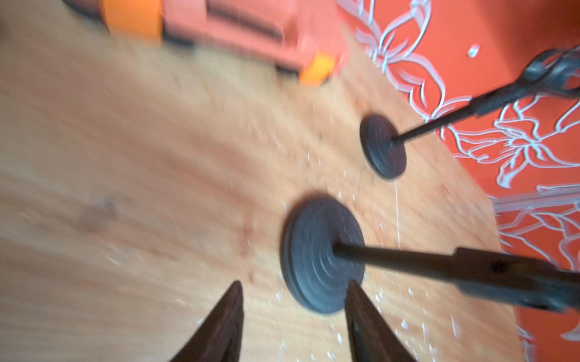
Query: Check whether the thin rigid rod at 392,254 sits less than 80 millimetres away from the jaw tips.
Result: no
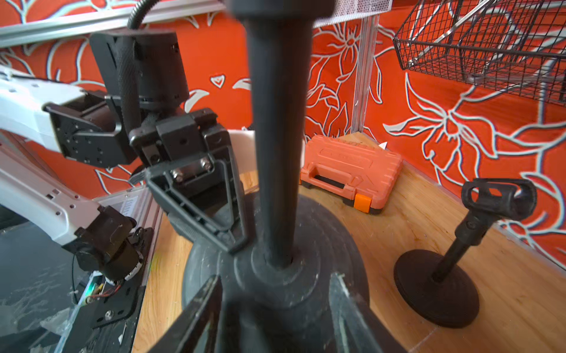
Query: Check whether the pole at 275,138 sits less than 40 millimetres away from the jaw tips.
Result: no
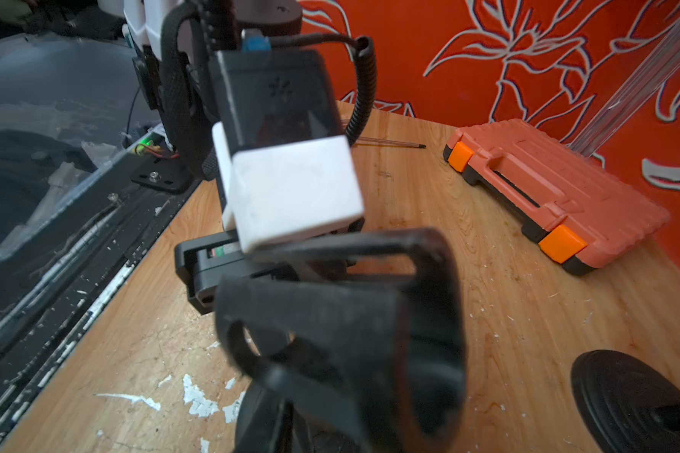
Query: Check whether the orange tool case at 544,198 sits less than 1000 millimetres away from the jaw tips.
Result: yes
